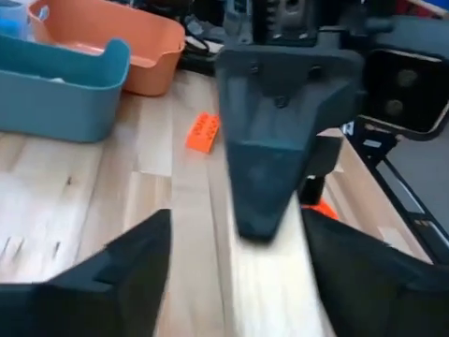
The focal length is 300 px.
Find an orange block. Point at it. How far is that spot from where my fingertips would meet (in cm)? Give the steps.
Where the fingertips would meet: at (235, 224), depth ≈ 11.0 cm
Orange block: at (205, 129), depth ≈ 40.6 cm
Forward = object depth - fingertip depth = 40.6 - 11.0 = 29.6 cm
Right of the fingertips ≈ -1.2 cm
Down from the fingertips ≈ -7.5 cm
Distance = √(forward² + right² + down²) = √(29.6² + (-1.2)² + (-7.5)²) = 30.6 cm
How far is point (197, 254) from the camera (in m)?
0.281
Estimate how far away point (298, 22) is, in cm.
12.3
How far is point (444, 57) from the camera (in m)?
0.137
